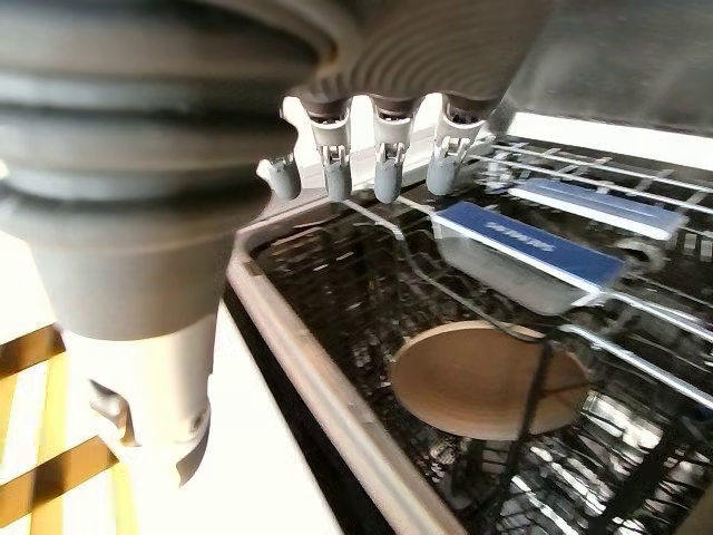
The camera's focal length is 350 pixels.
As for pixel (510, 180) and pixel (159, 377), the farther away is pixel (510, 180).
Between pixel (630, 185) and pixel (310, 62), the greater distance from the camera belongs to pixel (630, 185).
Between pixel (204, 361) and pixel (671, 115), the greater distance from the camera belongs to pixel (671, 115).
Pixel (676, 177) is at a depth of 36.2 centimetres.
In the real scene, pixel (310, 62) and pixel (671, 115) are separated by 48.3 centimetres, point to point.
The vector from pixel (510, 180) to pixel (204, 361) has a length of 42.7 centimetres.
